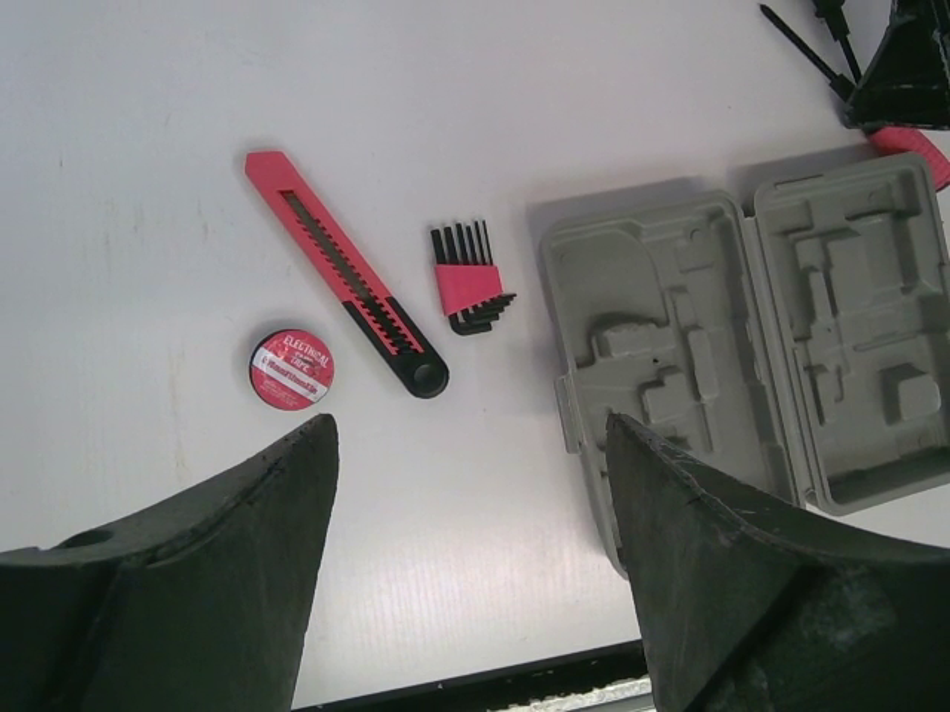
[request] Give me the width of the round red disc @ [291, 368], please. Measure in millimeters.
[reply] about 42 millimetres
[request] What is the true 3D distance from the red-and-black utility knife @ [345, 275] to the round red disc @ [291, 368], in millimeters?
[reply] about 56 millimetres
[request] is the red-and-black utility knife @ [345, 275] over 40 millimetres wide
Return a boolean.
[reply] false
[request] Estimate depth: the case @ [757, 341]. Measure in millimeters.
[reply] about 333 millimetres
